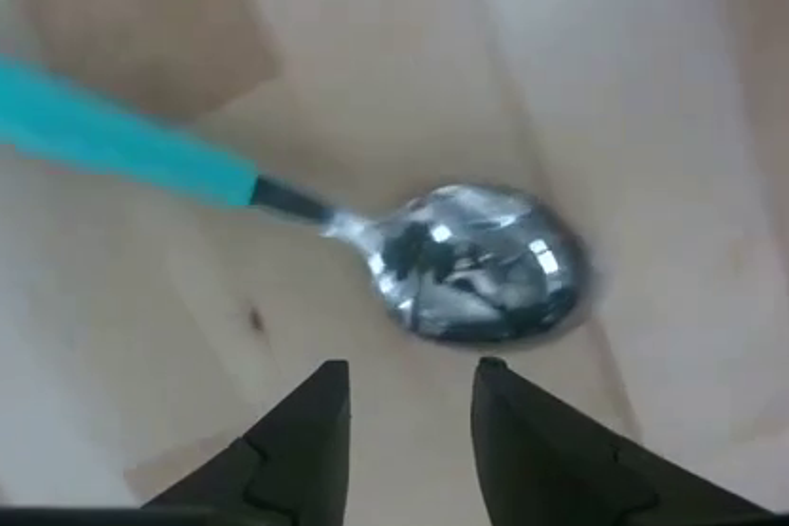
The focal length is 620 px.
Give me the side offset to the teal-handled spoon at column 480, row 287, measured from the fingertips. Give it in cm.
right by 2.0 centimetres
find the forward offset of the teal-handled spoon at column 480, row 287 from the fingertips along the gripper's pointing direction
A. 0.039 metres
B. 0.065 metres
A.
